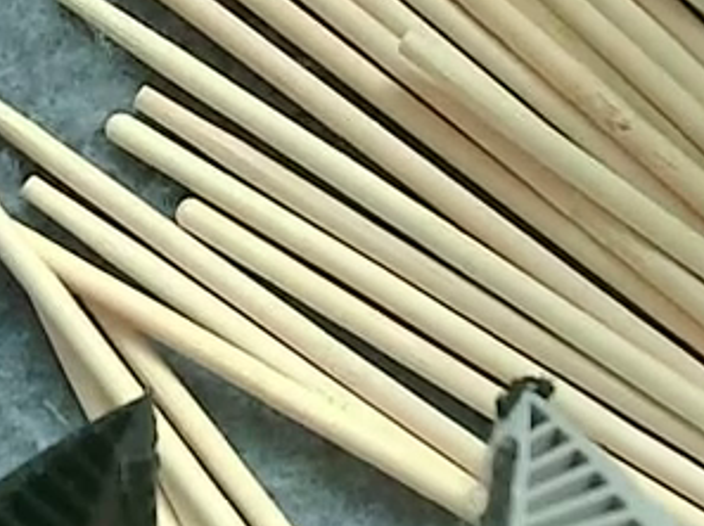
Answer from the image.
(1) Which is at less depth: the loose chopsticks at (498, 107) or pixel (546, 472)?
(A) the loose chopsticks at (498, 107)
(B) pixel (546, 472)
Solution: B
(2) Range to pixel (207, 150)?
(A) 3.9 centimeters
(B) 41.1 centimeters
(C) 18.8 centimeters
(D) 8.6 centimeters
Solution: C
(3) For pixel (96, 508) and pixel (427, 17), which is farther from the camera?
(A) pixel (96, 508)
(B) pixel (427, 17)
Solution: B
